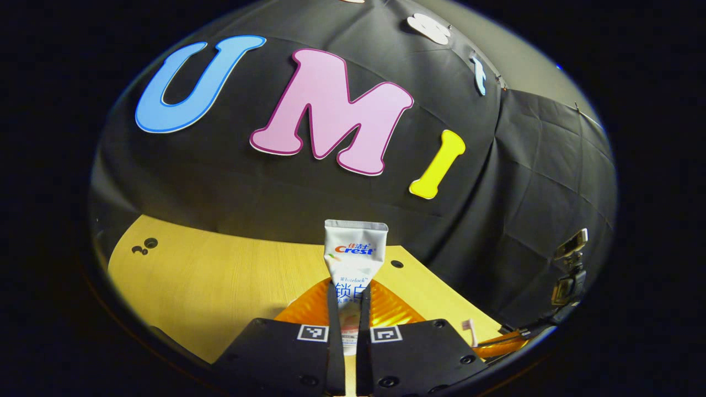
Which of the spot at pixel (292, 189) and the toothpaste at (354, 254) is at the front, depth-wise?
the toothpaste at (354, 254)
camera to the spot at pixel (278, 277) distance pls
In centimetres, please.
38.7 centimetres
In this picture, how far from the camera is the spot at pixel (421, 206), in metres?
0.656 metres
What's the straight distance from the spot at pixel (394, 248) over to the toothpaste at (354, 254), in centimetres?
66.5 centimetres
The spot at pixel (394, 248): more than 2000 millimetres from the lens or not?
no
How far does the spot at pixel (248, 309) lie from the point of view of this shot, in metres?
0.257 metres
